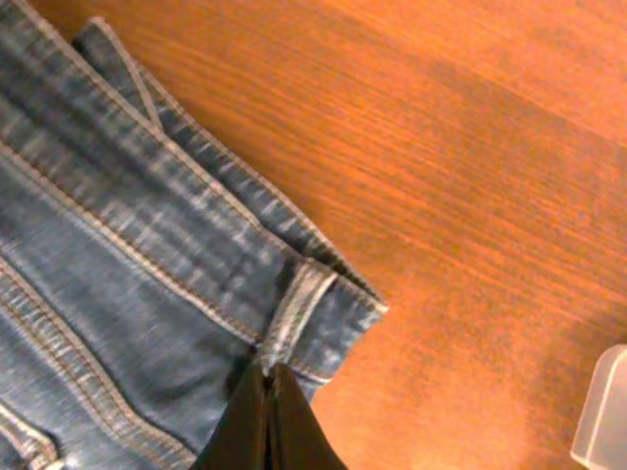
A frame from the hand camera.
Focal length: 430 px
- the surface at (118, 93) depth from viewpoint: 6.8 inches
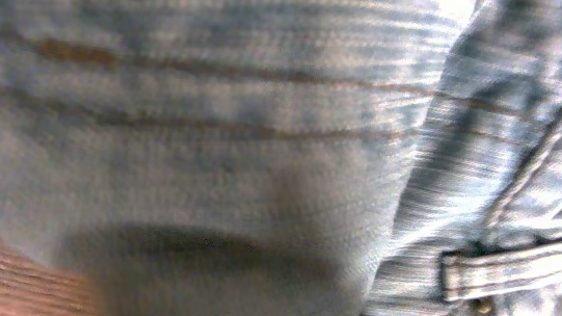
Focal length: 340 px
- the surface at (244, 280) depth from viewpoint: 2.7 inches
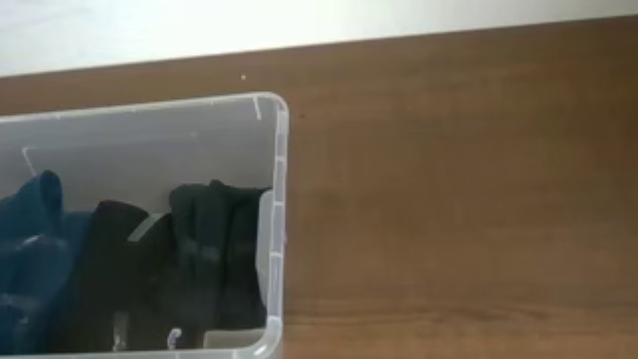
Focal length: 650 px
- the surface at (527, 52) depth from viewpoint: 32.9 inches
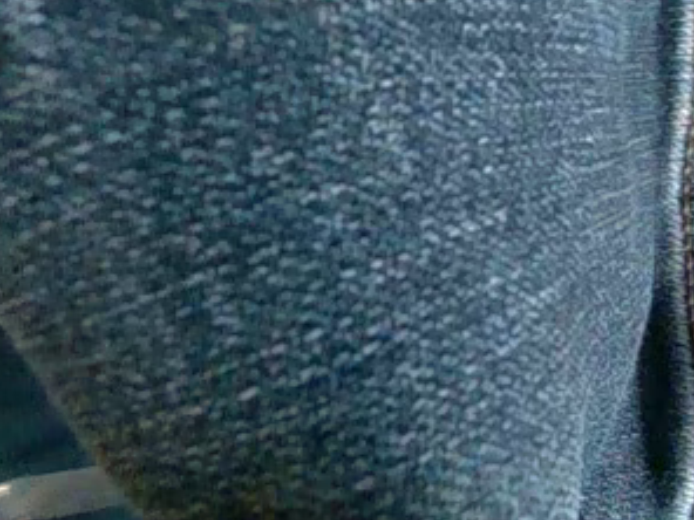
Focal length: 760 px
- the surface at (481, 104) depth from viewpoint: 3.0 inches
